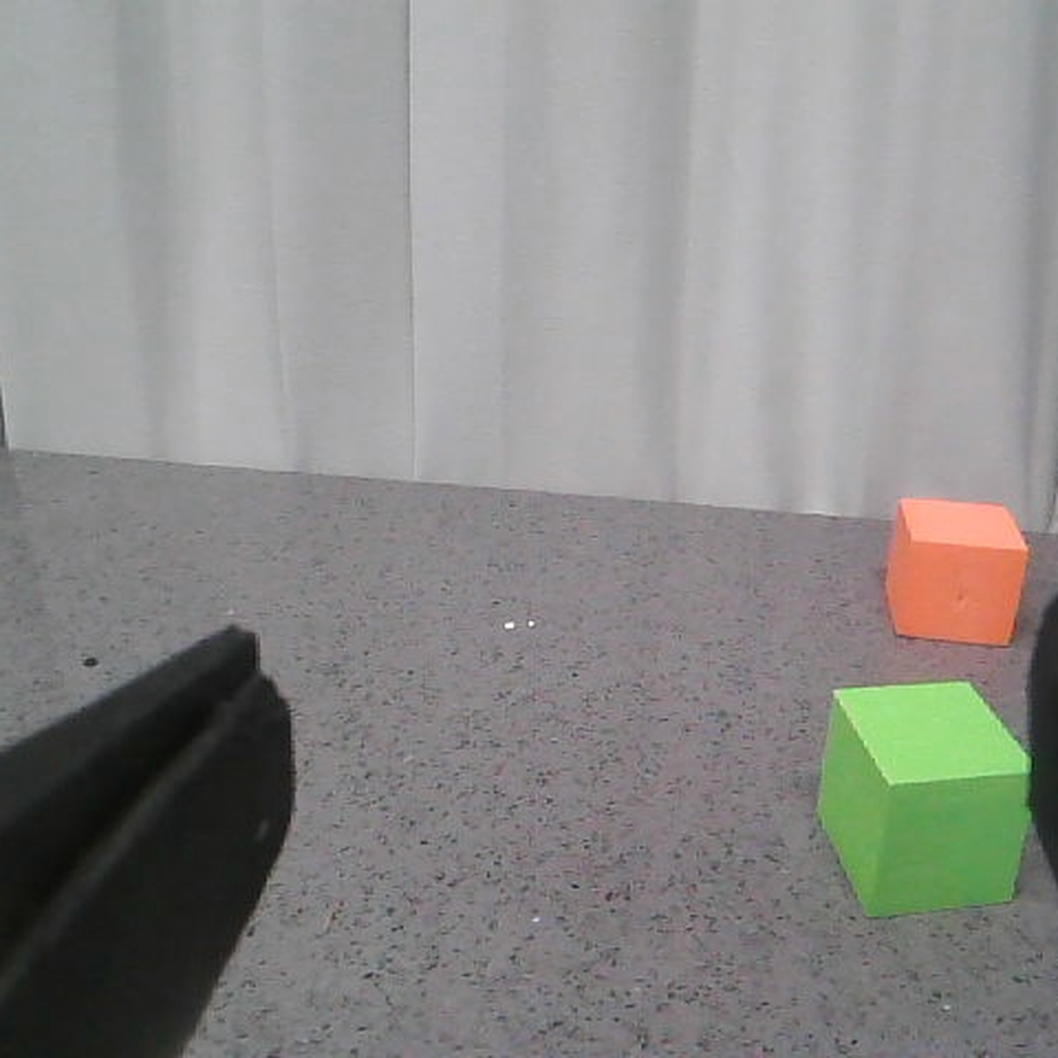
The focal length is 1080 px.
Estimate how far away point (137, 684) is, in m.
0.08
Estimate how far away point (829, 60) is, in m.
0.66
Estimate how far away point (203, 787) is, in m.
0.08
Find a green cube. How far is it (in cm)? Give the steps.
Location: (922, 799)
Edge pixels: (917, 686), (931, 908)
Apparent size = sqrt((931 - 917)^2 + (908 - 686)^2) = 222 px
Physical size ≈ 8.3 cm
Depth = focal length * physical size / apparent size = 1080 * 8.3 / 222 = 40.4 cm
